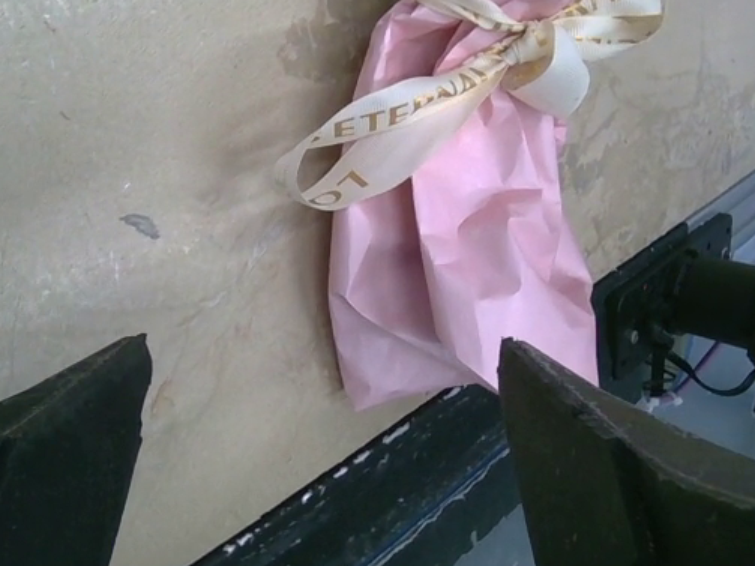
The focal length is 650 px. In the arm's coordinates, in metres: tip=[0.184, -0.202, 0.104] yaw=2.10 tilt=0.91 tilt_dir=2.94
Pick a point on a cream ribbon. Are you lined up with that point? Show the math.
Cream ribbon: pixel (398, 120)
Where the gripper would land if it went straight down: (145, 270)
Offset right in the picture ≈ 0.067 m
Offset up in the picture ≈ 0.051 m
Picture right, in the arm's axes = (cos(yaw), sin(yaw)) = (cos(2.10), sin(2.10)) = (-0.505, 0.863)
Picture up, in the arm's axes = (-sin(yaw), cos(yaw)) = (-0.863, -0.505)
Move = offset right * picture right + offset up * picture up = 0.067 * (-0.505, 0.863) + 0.051 * (-0.863, -0.505) = (-0.078, 0.032) m
Goal = tip + move = (0.184, -0.202) + (-0.078, 0.032) = (0.106, -0.170) m
Length of the move = sqrt((-0.078)^2 + 0.032^2) = 0.084 m
Lined up (within 0.02 m)? 0.084 >= 0.02, so no
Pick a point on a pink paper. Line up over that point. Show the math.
Pink paper: pixel (461, 276)
Where the gripper would land if it went straight down: (145, 270)
Offset right in the picture ≈ 0.093 m
Offset up in the picture ≈ -0.005 m
Picture right, in the arm's axes = (cos(yaw), sin(yaw)) = (cos(2.10), sin(2.10)) = (-0.505, 0.863)
Picture up, in the arm's axes = (-sin(yaw), cos(yaw)) = (-0.863, -0.505)
Move = offset right * picture right + offset up * picture up = 0.093 * (-0.505, 0.863) + (-0.005) * (-0.863, -0.505) = (-0.043, 0.083) m
Goal = tip + move = (0.184, -0.202) + (-0.043, 0.083) = (0.141, -0.119) m
Length of the move = sqrt((-0.043)^2 + 0.083^2) = 0.093 m
Lined up before moving (within 0.02 m)? 0.093 >= 0.02, so no
